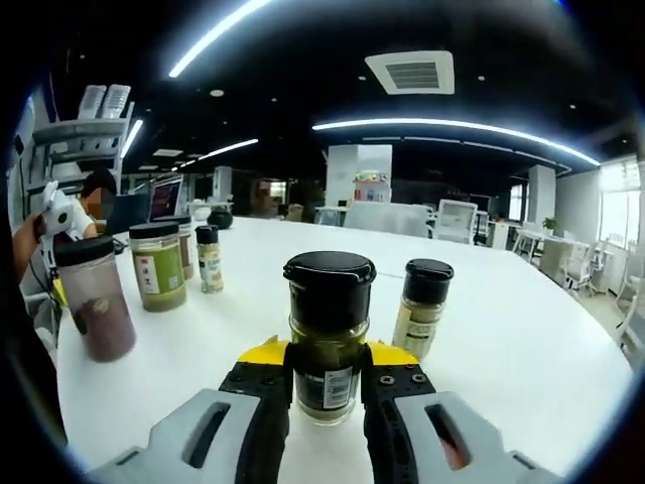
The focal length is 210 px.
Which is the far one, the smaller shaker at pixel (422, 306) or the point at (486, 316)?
The point at (486, 316)

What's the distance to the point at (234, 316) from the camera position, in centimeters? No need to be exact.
26 cm

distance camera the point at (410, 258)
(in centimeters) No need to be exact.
58 cm

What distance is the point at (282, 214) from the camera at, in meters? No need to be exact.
5.65 m

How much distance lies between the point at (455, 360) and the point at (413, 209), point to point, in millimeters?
986 mm

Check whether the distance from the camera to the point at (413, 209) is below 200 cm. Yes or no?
Yes

